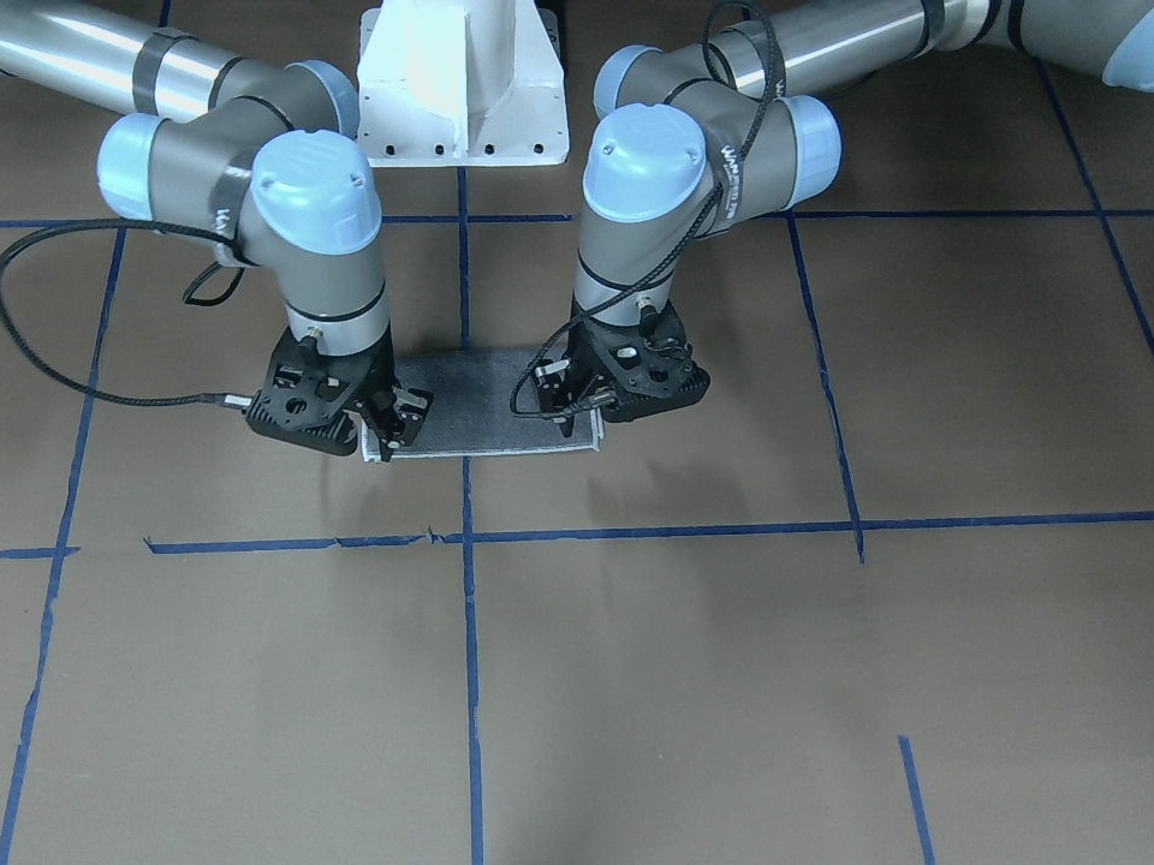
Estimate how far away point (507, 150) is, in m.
1.024
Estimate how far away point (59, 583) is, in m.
0.800
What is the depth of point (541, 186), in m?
1.019
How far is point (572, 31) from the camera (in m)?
1.128
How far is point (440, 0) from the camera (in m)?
0.902
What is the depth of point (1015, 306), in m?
0.975
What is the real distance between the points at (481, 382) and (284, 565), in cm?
27.6
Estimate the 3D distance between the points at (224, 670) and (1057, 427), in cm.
91.1
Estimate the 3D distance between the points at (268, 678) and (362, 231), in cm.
44.6
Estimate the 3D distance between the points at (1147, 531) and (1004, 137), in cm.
53.5
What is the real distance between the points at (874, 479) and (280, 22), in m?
0.955
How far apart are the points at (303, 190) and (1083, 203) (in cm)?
102.1
